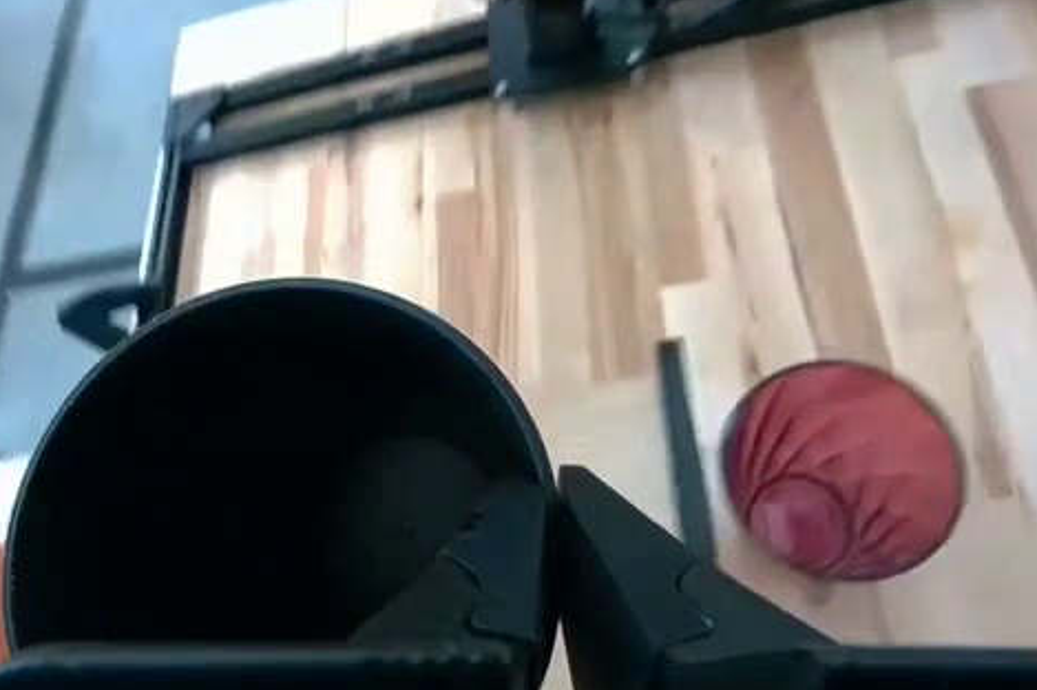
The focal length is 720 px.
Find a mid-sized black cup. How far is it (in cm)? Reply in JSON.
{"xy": [279, 445], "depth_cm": 14.2}
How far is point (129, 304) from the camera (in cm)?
61.6
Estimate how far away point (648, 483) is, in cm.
45.6
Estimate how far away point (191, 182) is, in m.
0.672
